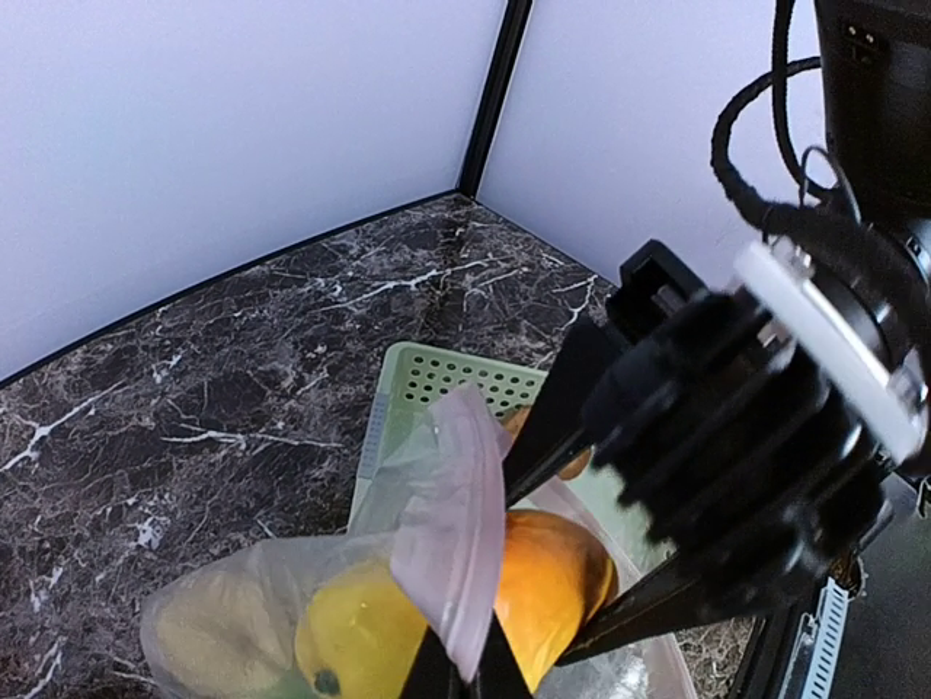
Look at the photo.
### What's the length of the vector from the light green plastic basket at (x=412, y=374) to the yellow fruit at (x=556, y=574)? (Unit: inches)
13.3

